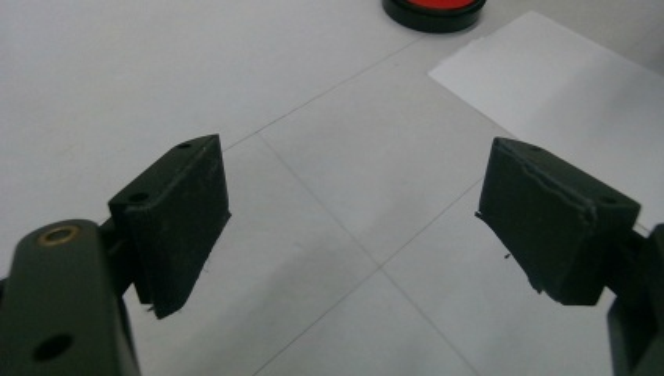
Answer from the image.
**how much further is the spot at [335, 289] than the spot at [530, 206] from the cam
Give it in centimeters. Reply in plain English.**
Seen from the camera, the spot at [335, 289] lies further off than the spot at [530, 206] by about 6.0 cm.

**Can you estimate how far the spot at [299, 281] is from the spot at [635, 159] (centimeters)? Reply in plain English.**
Taking depth into account, the spot at [635, 159] and the spot at [299, 281] are 17.7 cm apart.

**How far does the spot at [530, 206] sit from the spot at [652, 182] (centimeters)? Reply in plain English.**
The estimated distance from the spot at [530, 206] to the spot at [652, 182] is 14.1 cm.

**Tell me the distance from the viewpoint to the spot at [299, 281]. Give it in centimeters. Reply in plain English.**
The spot at [299, 281] is at a depth of 13.6 cm.

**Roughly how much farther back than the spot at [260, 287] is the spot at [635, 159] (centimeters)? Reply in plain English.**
Relative to the spot at [260, 287], the spot at [635, 159] is further back by 3.5 cm.

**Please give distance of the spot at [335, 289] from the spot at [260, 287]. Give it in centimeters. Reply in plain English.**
Between the spot at [335, 289] and the spot at [260, 287], the distance is 3.0 cm.

